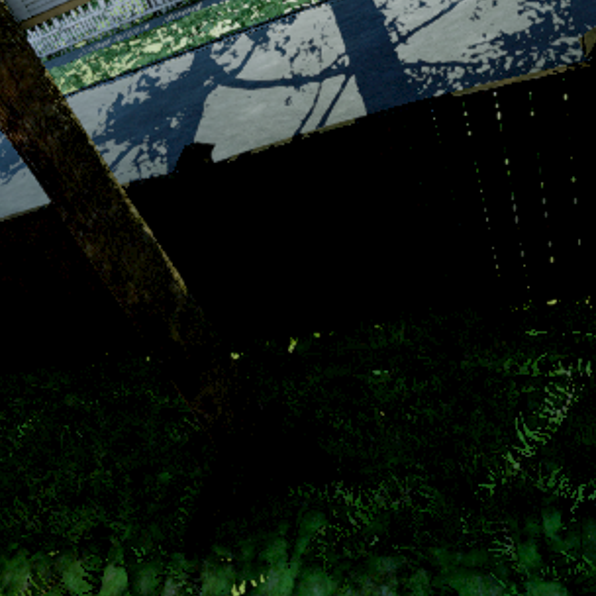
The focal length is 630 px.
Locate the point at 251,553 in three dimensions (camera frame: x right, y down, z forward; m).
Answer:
(-0.43, 2.24, 5.46)

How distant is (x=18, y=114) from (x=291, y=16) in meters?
14.1

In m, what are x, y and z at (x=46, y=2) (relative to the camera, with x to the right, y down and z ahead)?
(-11.27, -13.07, 26.95)

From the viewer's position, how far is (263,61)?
1459 centimetres

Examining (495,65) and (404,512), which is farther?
(495,65)

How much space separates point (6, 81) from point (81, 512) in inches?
181

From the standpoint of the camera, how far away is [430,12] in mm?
13069

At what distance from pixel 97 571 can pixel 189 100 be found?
11.3 meters

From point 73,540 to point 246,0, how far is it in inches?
654

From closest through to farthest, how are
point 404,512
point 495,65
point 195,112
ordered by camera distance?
point 404,512 < point 495,65 < point 195,112

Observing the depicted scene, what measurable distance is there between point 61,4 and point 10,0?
2413mm

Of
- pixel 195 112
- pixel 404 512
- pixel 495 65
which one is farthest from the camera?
pixel 195 112

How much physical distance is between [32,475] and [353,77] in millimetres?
9132

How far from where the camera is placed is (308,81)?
12.8 meters

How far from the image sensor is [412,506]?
17.4 feet

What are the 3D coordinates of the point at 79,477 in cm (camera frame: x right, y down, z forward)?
(-245, 199, 673)

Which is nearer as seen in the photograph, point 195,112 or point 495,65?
point 495,65

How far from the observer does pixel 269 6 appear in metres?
17.1

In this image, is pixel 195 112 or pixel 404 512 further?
pixel 195 112

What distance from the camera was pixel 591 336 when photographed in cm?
587

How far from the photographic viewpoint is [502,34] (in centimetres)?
1127

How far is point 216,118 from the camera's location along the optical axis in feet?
43.4

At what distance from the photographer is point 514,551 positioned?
4795 mm
